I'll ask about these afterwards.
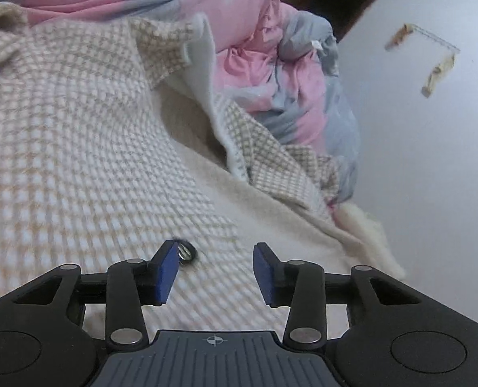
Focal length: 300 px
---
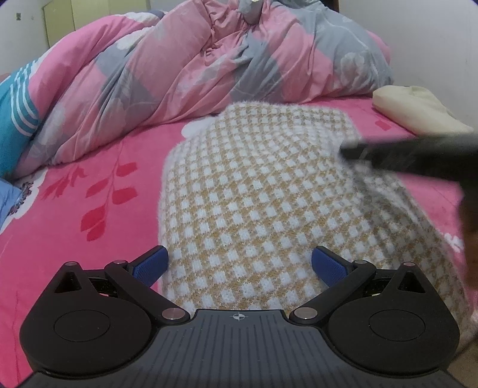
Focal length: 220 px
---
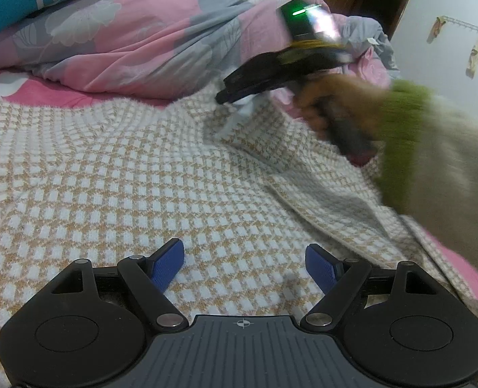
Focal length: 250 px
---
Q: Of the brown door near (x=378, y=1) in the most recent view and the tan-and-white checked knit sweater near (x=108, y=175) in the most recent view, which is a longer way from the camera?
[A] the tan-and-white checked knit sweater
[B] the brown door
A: B
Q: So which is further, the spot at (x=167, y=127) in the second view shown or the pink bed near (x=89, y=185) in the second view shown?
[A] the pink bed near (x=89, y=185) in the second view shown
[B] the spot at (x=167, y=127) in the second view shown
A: B
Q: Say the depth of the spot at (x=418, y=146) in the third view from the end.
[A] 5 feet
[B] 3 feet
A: A
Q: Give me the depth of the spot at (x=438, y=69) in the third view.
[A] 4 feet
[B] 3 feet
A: A
